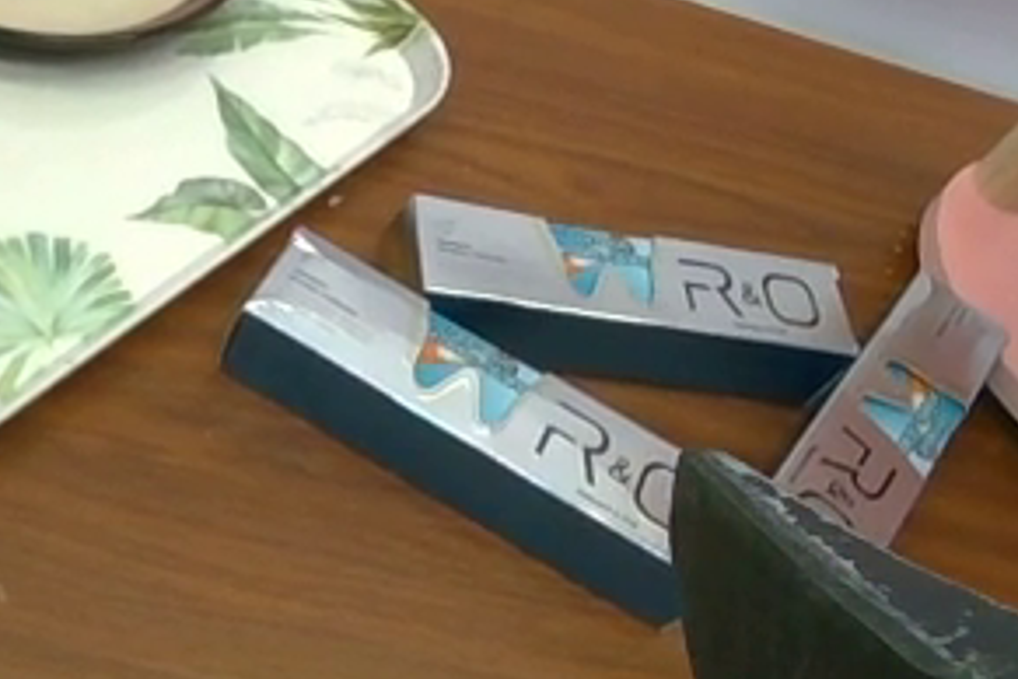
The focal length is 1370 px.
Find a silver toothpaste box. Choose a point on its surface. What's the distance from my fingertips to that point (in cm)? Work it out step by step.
Where the fingertips would meet: at (278, 489), depth ≈ 14.8 cm
Silver toothpaste box: at (337, 341), depth ≈ 47.0 cm
Forward = object depth - fingertip depth = 47.0 - 14.8 = 32.2 cm
Right of the fingertips ≈ 0.2 cm
Down from the fingertips ≈ 0.2 cm
Total distance = sqrt(forward^2 + right^2 + down^2) = sqrt(32.2^2 + 0.2^2 + 0.2^2) = 32.2 cm
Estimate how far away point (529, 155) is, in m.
0.618
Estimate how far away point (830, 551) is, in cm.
11.2
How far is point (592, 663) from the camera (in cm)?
47.0
